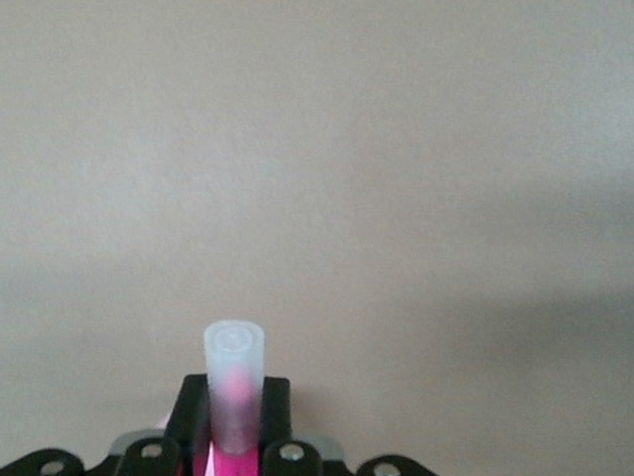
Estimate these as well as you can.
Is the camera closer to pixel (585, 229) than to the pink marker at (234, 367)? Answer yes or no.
No
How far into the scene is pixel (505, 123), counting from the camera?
The camera is 13.5 inches from pixel (505, 123).
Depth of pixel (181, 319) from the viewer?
15.0 inches from the camera.
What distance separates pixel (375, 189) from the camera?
About 14.0 inches from the camera.
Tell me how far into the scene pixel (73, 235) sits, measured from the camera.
Roughly 15.2 inches.
